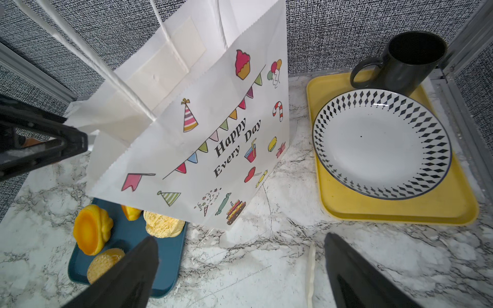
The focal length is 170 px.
Left or right: which lateral move takes the gripper away from the patterned plate seen at (381, 143)? -> Left.
Which side of the frame should the yellow tray seen at (395, 213) be slid toward to align with the gripper? -> Left.
The direction from the patterned plate seen at (381, 143) to the yellow tray seen at (395, 213) in the image: down or up? -> Down.
